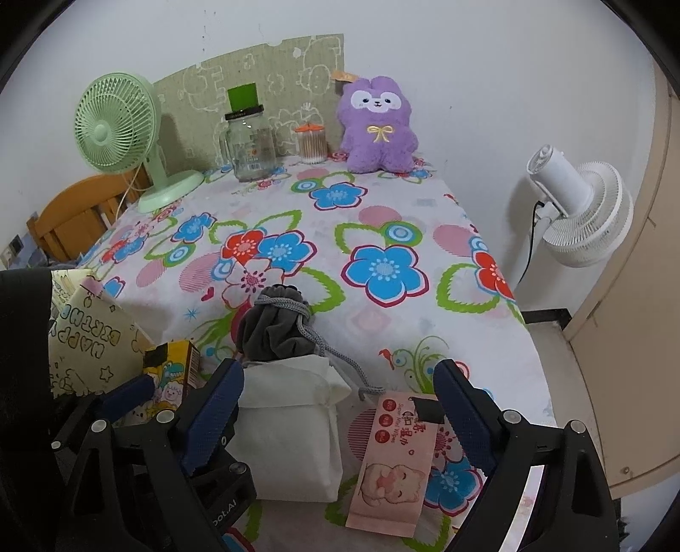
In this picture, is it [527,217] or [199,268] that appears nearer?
[199,268]

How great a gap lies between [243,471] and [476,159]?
2.293 feet

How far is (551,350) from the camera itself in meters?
0.901

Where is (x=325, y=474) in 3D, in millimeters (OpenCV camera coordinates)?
(-7, 98, 115)

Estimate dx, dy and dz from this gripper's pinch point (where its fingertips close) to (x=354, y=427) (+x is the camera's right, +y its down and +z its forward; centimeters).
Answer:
(1.0, 5.1, 2.1)

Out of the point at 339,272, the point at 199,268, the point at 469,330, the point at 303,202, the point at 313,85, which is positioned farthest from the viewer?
the point at 313,85

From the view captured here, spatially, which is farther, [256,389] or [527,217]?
[527,217]

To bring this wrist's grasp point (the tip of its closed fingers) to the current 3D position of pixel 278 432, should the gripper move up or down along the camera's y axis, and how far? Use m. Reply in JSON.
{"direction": "down", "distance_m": 0.044}

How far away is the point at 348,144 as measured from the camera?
413 millimetres

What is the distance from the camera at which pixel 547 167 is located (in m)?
0.354

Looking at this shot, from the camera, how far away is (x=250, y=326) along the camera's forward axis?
17.9 centimetres

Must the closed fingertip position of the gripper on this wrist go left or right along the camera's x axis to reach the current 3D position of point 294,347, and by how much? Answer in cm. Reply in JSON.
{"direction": "left", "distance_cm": 2.9}

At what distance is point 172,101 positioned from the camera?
41.1 centimetres

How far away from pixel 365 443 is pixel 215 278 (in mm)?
218

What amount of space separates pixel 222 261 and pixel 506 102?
0.676 m

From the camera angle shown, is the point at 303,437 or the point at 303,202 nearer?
the point at 303,437

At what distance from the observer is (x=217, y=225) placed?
33.9 centimetres

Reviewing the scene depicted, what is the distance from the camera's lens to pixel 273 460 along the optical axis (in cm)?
12.1

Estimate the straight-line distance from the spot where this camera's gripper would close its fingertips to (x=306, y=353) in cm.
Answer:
4.3

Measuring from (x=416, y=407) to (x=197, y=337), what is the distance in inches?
7.36

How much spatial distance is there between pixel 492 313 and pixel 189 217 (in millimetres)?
444

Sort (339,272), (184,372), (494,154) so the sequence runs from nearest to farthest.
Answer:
1. (184,372)
2. (339,272)
3. (494,154)

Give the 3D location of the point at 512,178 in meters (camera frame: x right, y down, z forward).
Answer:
(0.466, -0.300, 0.535)

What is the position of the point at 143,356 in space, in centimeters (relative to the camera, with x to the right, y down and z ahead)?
(-16.3, 5.5, 17.0)

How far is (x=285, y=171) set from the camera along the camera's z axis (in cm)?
46.0

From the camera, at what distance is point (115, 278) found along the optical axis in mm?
285

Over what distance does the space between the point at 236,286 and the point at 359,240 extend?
0.457 ft
